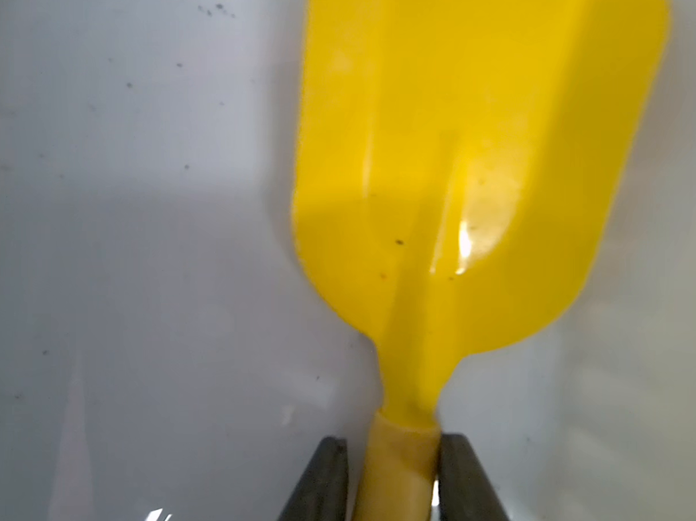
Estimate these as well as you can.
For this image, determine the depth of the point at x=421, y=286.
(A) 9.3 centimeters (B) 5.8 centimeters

(A)

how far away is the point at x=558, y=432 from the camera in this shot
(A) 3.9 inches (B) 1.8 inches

(A)

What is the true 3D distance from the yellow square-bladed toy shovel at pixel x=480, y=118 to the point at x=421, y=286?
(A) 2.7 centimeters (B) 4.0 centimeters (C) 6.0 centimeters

(B)

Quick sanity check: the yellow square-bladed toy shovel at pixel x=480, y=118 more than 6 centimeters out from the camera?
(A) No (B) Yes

(B)

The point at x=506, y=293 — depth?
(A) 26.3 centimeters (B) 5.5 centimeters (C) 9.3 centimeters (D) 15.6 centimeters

(C)

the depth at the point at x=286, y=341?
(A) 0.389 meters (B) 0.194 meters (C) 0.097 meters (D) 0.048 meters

(C)

